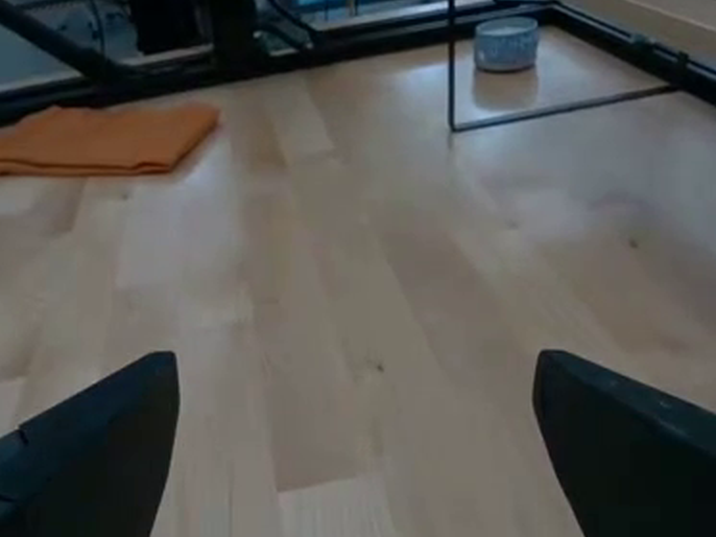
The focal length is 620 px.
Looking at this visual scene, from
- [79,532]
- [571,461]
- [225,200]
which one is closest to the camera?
[79,532]

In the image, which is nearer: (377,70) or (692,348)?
(692,348)

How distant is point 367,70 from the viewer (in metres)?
0.689

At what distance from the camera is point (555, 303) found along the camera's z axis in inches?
13.51

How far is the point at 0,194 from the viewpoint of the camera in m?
0.519

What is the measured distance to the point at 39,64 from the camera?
68.8cm

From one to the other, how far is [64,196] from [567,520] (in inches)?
17.56

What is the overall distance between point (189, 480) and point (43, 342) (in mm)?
148

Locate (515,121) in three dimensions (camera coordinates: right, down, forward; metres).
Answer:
(0.131, -0.124, 0.541)

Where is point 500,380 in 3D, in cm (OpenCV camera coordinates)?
(6.6, 5.3, 30.2)

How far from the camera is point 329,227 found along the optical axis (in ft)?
1.397

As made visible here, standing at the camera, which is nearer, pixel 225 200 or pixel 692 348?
pixel 692 348

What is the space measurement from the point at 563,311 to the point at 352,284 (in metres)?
0.117

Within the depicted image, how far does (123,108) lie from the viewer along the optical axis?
664 millimetres

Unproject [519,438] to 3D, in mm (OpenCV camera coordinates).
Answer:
(68, 73, 274)

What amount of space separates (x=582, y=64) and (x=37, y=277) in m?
0.537

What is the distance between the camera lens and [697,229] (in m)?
0.390

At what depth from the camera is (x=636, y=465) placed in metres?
0.082

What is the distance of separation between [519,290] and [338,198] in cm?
15.8

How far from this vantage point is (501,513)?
0.244m

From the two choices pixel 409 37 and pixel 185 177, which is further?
pixel 409 37

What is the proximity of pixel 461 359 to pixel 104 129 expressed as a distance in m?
0.447

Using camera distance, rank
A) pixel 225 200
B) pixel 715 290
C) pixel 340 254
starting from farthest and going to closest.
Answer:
1. pixel 225 200
2. pixel 340 254
3. pixel 715 290
